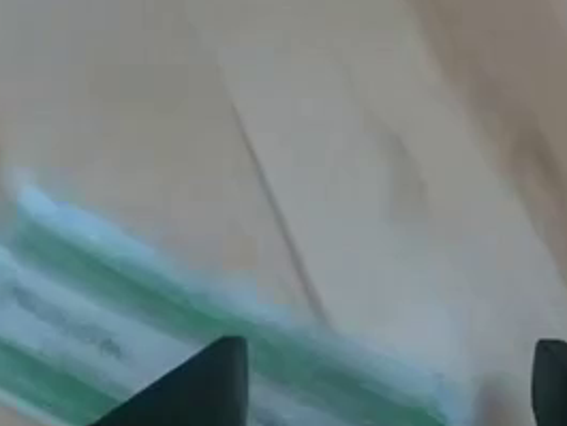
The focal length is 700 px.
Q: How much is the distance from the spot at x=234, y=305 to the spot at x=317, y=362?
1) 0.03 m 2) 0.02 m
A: 2)
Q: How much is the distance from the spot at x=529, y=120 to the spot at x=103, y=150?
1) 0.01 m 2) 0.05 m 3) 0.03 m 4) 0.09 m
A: 4)
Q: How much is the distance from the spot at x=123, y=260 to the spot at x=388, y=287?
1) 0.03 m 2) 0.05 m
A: 2)
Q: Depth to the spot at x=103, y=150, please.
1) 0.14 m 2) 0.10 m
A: 1)
